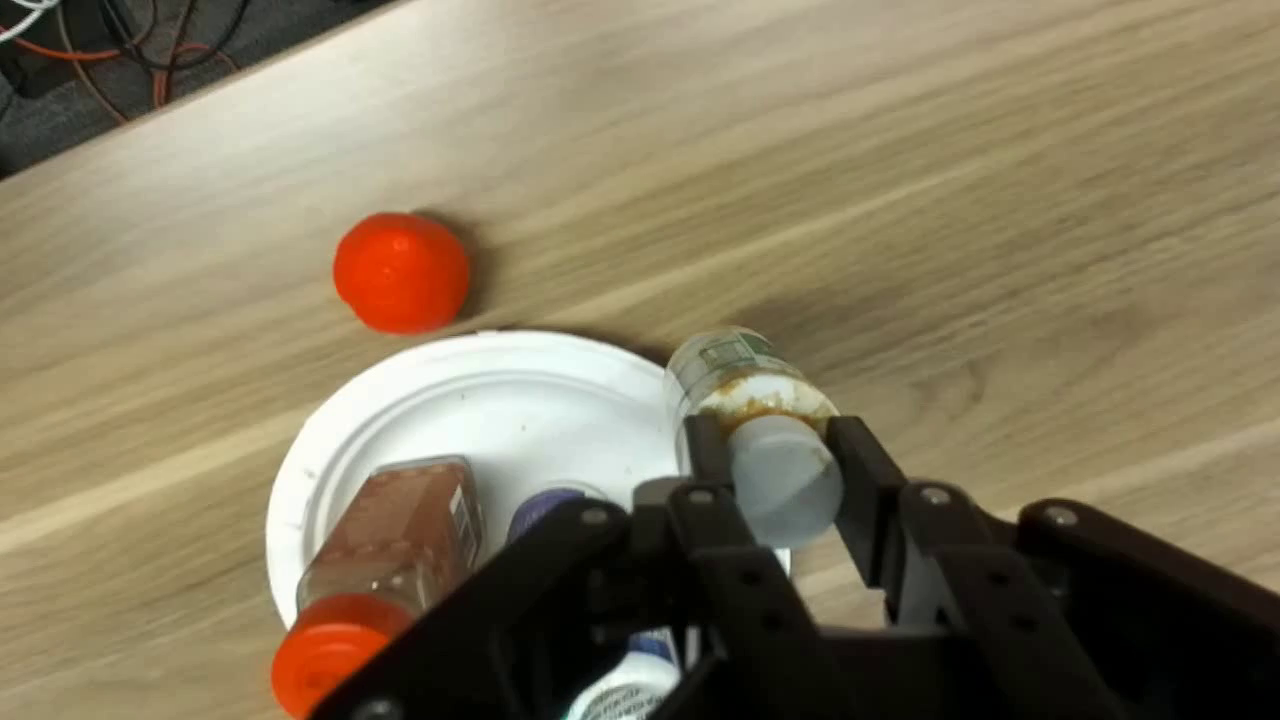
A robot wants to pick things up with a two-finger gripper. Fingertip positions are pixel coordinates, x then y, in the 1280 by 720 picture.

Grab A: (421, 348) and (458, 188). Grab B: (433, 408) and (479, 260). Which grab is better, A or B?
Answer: A

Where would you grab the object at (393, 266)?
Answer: [[347, 193], [476, 333]]

